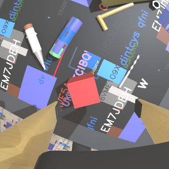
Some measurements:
**Question:** I'd like the distance from the camera to the point at (14,55). Round it.
**Answer:** Roughly 0.22 m.

**Question:** Estimate the distance between the camera and the point at (109,20). Round it.
**Answer:** Roughly 0.21 m.

**Question:** I'd like the distance from the camera to the nut seen at (157,4). Round it.
**Answer:** Roughly 0.19 m.

**Question:** Depth estimate for the battery seen at (65,37), please. Round it.
**Answer:** Roughly 0.20 m.

**Question:** i need the depth for the hex key seen at (112,12)
Round it.
**Answer:** Roughly 0.20 m.

**Question:** What's the camera's distance to the point at (3,92)? Round it.
**Answer:** Roughly 0.24 m.

**Question:** How far does the point at (39,39) lie from the point of view of this shot? Round it.
**Answer:** Roughly 0.22 m.

**Question:** Let me know whether the marker seen at (34,42) is farther from the camera than 0.1 m.
**Answer:** Yep.

